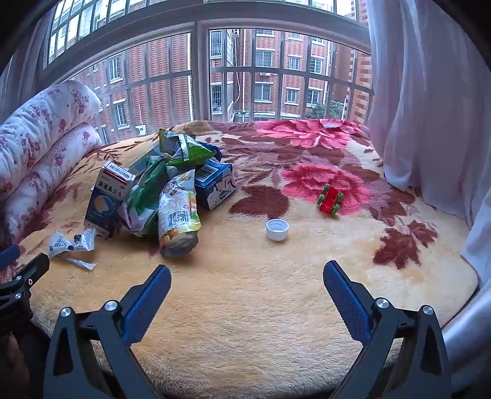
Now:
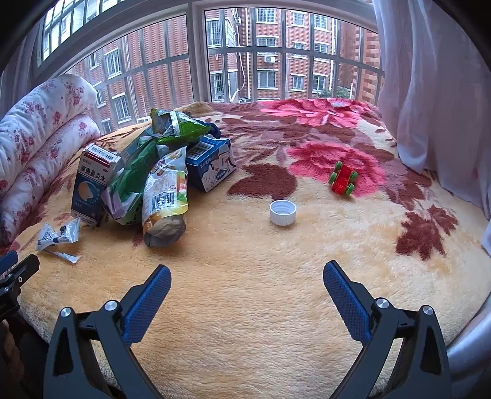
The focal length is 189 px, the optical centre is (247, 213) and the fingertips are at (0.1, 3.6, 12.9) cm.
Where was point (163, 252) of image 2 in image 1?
[177, 261]
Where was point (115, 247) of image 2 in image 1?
[131, 256]
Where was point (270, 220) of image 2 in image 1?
[267, 236]
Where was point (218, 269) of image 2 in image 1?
[226, 276]
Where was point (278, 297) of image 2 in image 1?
[274, 297]
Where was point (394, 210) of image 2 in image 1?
[375, 227]
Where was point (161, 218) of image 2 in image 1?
[178, 233]
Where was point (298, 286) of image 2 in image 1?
[290, 289]
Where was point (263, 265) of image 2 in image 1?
[261, 272]
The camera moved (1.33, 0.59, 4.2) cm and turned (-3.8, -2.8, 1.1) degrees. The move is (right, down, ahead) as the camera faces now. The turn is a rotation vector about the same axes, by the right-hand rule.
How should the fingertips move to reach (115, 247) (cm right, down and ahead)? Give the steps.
Match in image 1: (131, 256)
Lens distortion: too large to triangulate
Estimated depth ~ 17.8 cm
Right of the camera ~ -15.3 cm
Down from the camera ~ 3.9 cm
Offset = (right, down, depth) - fingertips = (-15.3, 3.9, 17.8) - (0.1, 3.6, 12.9) = (-15.4, 0.3, 4.9) cm
Between the fingers? no
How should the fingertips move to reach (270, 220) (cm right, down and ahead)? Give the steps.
Match in image 1: (267, 236)
Lens distortion: small
With the camera's turn undone = (267, 236) rotated by (3.8, 2.8, -1.1) degrees = (277, 223)
Parallax in x = 277 - 270 = 7 px, too small to triangulate
Estimated depth ~ 22.5 cm
Right of the camera = (x - centre x) * depth / focal length = (270 - 247) * 22.5 / 189 = 2.7 cm
Down from the camera = (y - centre y) * depth / focal length = (220 - 213) * 22.5 / 189 = 0.8 cm
Offset = (right, down, depth) - fingertips = (2.7, 0.8, 22.5) - (0.1, 3.6, 12.9) = (2.6, -2.8, 9.6) cm
Between the fingers? no
